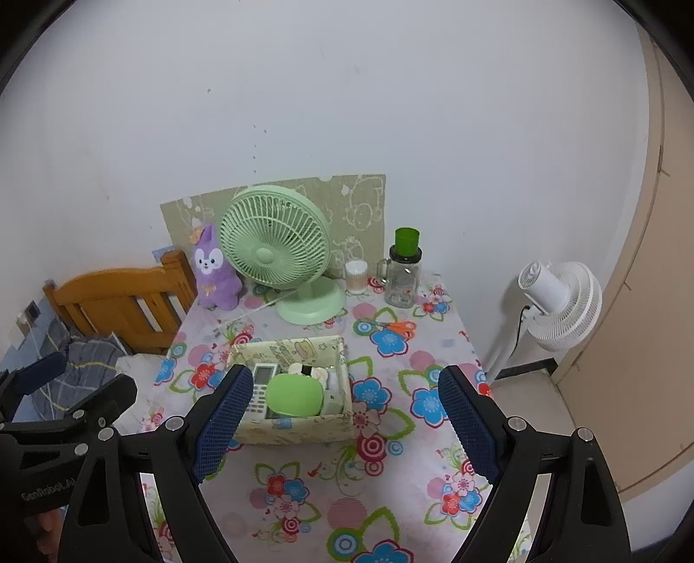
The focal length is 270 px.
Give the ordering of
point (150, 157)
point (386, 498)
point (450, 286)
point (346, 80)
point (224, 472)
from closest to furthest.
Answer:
point (386, 498) → point (224, 472) → point (346, 80) → point (150, 157) → point (450, 286)

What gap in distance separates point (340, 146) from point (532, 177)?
0.54 m

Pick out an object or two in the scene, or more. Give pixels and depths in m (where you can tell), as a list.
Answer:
- pale patterned fabric basket (295, 431): 0.339 m
- small cup (355, 277): 0.651 m
- white remote (262, 392): 0.408 m
- green oval case (294, 395): 0.399 m
- black band (309, 371)
- white floor fan (559, 303): 0.578 m

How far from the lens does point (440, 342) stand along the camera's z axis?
0.54m

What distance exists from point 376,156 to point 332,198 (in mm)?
147

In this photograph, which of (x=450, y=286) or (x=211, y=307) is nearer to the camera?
(x=211, y=307)

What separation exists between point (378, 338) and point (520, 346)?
36.82 inches

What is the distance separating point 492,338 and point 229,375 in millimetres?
1087

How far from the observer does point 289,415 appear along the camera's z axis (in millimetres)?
376

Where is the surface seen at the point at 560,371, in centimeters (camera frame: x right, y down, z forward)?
(117.3, 40.7, 105.9)

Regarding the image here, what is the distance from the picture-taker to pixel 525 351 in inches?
43.53

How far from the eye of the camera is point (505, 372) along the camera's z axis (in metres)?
1.21

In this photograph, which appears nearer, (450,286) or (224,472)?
(224,472)

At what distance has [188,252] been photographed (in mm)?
669

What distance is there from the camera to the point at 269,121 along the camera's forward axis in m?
0.48

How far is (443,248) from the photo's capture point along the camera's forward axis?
0.70 metres

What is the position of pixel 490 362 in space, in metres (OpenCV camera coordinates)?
(0.669, 0.304, 1.073)

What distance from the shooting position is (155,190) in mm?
541
